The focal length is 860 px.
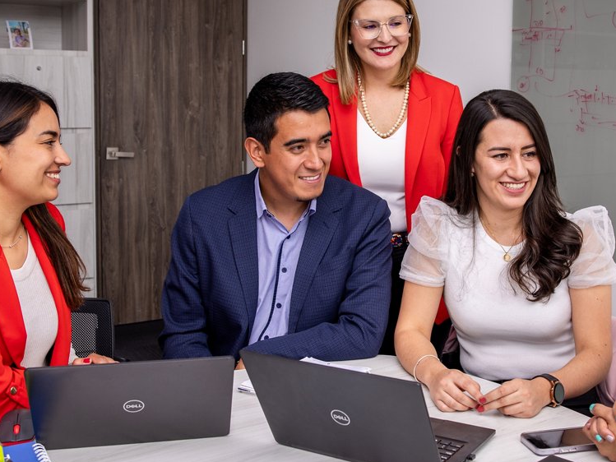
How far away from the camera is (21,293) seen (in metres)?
2.25

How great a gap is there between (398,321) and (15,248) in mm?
1012

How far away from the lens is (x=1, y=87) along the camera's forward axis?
87.8 inches

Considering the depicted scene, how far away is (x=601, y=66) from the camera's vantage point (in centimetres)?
334

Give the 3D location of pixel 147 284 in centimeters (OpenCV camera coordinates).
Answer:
(-105, 36, 578)

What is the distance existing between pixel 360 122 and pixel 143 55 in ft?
9.79

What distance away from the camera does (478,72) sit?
3.98 m

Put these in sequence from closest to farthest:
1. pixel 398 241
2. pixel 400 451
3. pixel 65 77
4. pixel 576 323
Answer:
pixel 400 451
pixel 576 323
pixel 398 241
pixel 65 77

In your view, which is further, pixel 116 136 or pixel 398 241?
pixel 116 136

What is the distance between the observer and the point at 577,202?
11.7 ft

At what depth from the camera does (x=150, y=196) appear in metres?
5.70

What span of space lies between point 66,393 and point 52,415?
56 millimetres

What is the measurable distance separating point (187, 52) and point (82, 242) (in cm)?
148

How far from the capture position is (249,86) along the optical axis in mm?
5896

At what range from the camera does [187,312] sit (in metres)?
2.51

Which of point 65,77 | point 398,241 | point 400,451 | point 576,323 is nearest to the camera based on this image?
point 400,451

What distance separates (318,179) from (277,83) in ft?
0.97

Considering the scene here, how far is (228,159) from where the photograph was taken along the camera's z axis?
595 centimetres

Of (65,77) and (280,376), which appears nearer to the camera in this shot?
(280,376)

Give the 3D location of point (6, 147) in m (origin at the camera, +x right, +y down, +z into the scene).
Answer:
(-0.74, -0.21, 2.19)

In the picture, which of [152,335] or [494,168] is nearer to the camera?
[494,168]

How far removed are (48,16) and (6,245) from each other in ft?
11.3

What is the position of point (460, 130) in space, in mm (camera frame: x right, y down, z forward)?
(428, -284, 2397)
